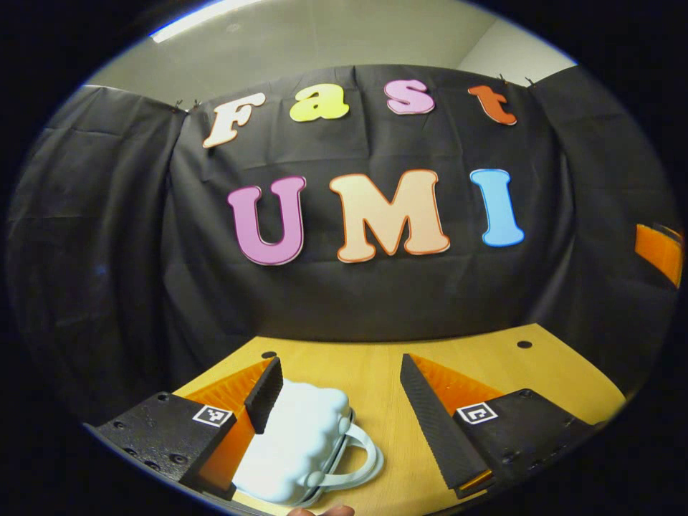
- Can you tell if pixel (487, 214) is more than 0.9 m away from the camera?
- No
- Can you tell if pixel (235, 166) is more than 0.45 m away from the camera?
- Yes
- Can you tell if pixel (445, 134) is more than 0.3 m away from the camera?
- Yes
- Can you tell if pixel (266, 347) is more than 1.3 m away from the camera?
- No
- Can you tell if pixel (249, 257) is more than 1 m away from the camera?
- No
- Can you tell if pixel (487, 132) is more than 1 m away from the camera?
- No
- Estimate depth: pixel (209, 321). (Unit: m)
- 0.746 m
